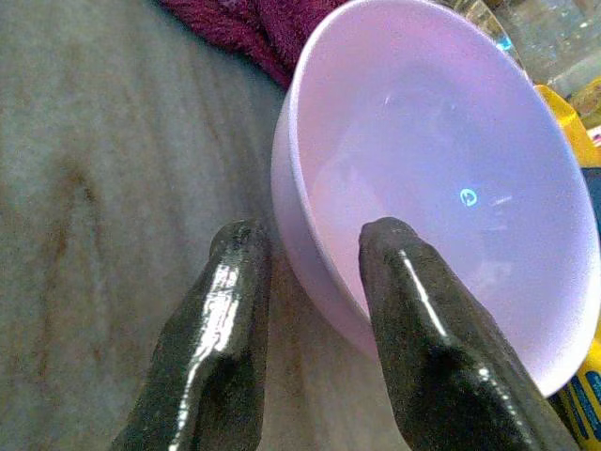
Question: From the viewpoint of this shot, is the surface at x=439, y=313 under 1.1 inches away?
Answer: nope

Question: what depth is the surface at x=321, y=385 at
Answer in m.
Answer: 0.132 metres

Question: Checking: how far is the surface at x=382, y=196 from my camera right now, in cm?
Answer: 18.5 centimetres

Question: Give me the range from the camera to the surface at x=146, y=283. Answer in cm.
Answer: 11.3 centimetres

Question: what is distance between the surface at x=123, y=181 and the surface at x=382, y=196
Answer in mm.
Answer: 116 millimetres

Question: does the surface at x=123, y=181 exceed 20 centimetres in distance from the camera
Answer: nope

